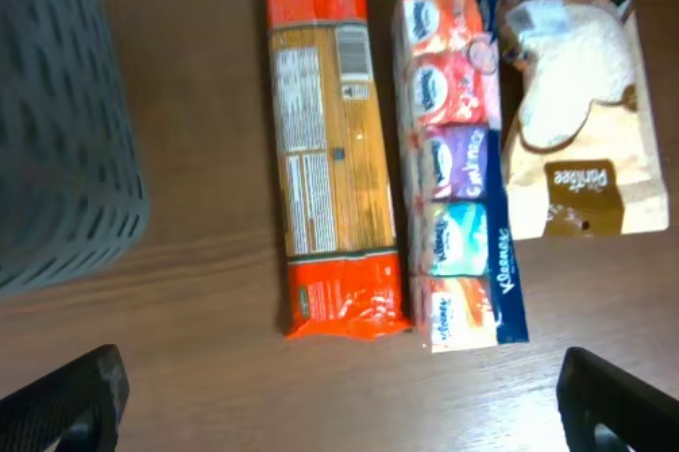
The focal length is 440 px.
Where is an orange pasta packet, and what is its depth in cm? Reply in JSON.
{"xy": [342, 251], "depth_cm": 32.7}
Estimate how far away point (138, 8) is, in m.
0.370
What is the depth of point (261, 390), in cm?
34.5
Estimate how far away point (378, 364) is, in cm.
35.4
